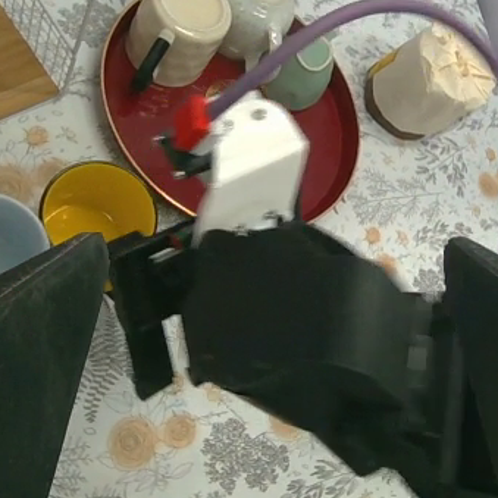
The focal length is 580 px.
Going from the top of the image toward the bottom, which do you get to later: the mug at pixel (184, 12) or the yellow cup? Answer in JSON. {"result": "the yellow cup"}
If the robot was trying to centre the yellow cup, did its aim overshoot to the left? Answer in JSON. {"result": "no"}
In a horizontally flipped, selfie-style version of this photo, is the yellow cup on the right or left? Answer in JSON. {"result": "right"}
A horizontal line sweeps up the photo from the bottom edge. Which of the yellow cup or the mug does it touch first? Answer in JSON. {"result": "the yellow cup"}
